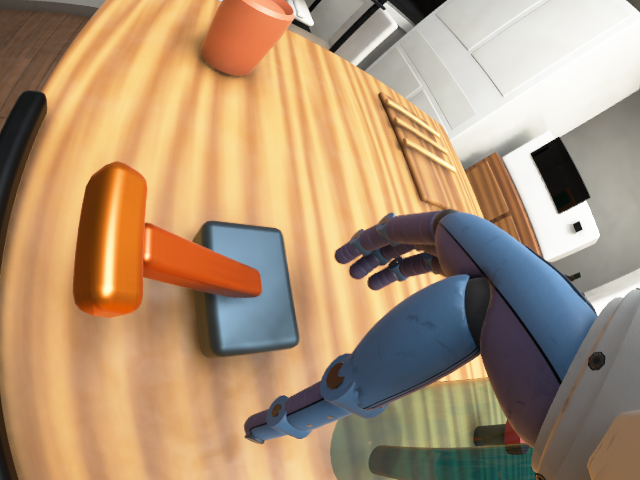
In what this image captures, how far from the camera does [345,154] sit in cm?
40.3

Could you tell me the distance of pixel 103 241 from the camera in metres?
0.08

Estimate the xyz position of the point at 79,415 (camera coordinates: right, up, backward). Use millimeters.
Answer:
(-151, -111, -116)

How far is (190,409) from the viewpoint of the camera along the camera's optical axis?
166 mm

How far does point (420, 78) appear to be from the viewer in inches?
60.36

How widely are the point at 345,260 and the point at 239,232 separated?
0.265ft

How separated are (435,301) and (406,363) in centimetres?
2.1

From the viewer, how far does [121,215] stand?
8.8 cm

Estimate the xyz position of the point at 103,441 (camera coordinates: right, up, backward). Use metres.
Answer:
(-0.138, -0.128, -0.119)

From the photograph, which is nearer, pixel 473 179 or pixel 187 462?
pixel 187 462

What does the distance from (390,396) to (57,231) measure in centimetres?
22.7

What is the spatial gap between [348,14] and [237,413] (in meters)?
2.23

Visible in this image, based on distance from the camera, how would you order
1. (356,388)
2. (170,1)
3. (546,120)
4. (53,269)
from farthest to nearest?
(546,120), (170,1), (53,269), (356,388)

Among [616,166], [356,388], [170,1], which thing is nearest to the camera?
[356,388]

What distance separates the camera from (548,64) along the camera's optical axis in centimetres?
91.8

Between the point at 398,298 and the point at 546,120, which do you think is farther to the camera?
the point at 546,120

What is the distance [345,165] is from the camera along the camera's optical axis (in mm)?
392

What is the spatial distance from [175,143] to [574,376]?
297 mm

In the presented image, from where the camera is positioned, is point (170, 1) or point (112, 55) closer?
point (112, 55)

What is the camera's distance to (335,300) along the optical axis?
0.944 feet

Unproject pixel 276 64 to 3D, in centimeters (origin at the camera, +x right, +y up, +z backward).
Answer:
(-6.7, 27.1, -39.5)

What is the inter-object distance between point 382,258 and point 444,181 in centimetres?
45.2

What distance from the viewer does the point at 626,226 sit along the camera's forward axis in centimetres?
132.2
